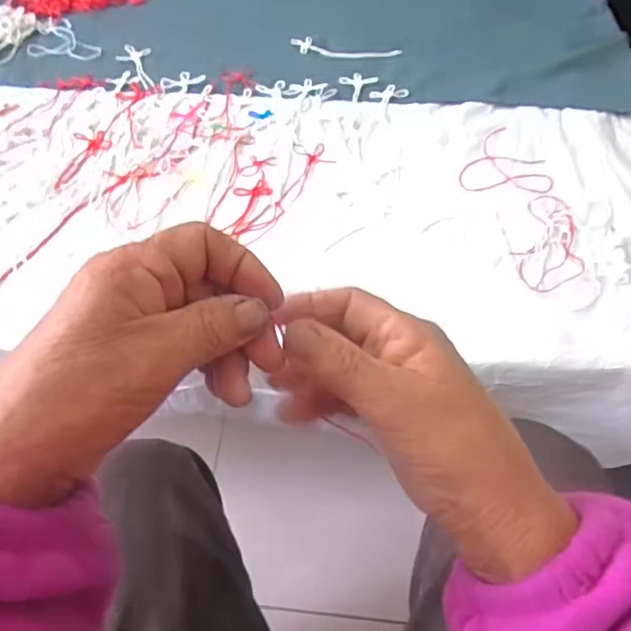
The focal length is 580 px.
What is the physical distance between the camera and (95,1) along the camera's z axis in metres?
0.969

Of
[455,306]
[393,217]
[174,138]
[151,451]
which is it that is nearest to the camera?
[151,451]

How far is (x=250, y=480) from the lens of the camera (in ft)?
3.055

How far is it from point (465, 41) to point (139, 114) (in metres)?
0.512

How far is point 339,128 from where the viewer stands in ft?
2.513

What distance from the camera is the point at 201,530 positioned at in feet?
1.572

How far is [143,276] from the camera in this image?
21.4 cm

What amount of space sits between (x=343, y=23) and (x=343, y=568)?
867 mm

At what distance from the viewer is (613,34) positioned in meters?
0.923

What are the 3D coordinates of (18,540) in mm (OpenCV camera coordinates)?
(-97, 73, 189)

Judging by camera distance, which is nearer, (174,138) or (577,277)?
(577,277)

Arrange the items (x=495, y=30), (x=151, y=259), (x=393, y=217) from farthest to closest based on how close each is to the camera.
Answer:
1. (x=495, y=30)
2. (x=393, y=217)
3. (x=151, y=259)

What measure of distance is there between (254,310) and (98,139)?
0.616 metres

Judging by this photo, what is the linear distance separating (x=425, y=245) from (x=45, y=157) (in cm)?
48.5

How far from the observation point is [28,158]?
730 millimetres

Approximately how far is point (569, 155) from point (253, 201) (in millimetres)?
411

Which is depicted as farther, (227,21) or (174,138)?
(227,21)

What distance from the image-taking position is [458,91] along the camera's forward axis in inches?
32.34

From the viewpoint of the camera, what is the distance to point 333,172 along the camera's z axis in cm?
71.7

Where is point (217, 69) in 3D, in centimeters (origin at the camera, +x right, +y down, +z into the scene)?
(-14.4, -36.4, 85.7)

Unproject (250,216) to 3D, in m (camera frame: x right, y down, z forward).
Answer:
(-0.075, -0.115, 0.670)

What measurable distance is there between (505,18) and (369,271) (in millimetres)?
601

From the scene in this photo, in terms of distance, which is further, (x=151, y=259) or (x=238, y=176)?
(x=238, y=176)
